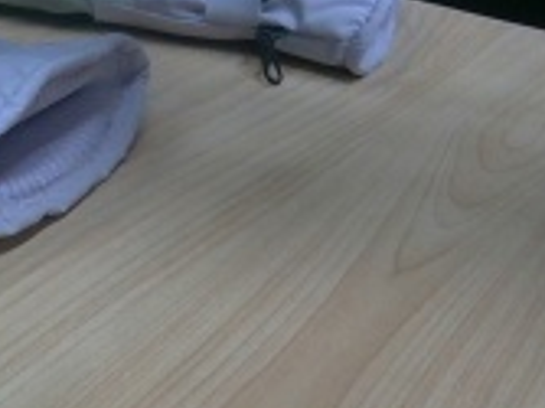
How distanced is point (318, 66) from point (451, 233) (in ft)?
0.43

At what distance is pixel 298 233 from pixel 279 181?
0.03 meters

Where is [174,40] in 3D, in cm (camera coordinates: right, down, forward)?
(-4.9, -7.9, 35.3)

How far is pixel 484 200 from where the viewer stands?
253mm

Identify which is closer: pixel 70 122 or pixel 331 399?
pixel 331 399

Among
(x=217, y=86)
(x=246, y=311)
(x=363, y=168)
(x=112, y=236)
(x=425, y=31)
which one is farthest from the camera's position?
(x=425, y=31)

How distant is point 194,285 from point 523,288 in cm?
9.5

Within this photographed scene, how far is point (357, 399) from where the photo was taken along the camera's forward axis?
170mm

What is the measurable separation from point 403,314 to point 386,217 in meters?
0.05

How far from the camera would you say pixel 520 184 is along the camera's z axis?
0.27m

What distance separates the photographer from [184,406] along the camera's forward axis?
6.36 inches

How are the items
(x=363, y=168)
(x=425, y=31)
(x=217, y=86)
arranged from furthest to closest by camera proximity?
1. (x=425, y=31)
2. (x=217, y=86)
3. (x=363, y=168)

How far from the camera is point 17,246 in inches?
8.08

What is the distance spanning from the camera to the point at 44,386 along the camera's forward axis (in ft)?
0.53

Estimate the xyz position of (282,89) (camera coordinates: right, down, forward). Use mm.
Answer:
(3, -49, 315)

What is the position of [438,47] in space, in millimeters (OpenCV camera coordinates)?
(80, -76, 374)

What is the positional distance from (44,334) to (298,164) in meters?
0.12

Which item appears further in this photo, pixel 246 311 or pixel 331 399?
pixel 246 311

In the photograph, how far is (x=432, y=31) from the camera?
0.39 m

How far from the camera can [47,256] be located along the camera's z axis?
203mm

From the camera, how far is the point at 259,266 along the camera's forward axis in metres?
0.21

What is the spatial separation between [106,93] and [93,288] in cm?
8.6
